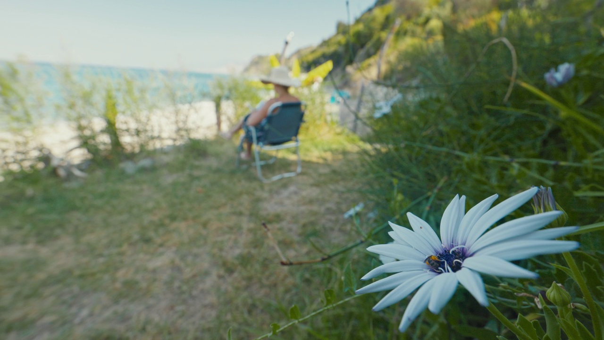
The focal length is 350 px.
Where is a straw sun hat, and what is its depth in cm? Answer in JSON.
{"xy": [280, 77], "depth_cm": 336.4}
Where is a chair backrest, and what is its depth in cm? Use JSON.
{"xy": [282, 123], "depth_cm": 334.8}
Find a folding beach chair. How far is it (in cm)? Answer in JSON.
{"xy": [277, 137], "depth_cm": 343.7}
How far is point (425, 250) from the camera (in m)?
0.55
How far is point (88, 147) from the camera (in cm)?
344.4
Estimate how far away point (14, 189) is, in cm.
286.4
